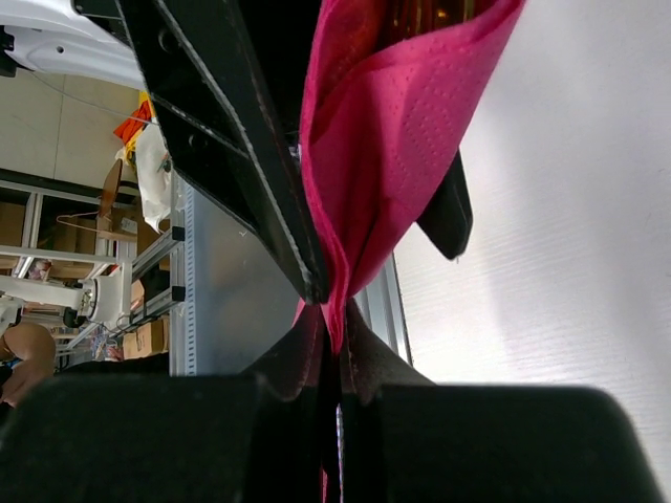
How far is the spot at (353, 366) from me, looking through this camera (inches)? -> ~3.3 inches
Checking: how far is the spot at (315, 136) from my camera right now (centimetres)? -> ~10.7 centimetres
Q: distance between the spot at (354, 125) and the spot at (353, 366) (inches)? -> ~2.4 inches
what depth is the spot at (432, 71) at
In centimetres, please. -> ~9.4 centimetres
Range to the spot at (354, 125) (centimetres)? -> ~10.8 centimetres
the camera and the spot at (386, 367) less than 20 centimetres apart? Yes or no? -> yes
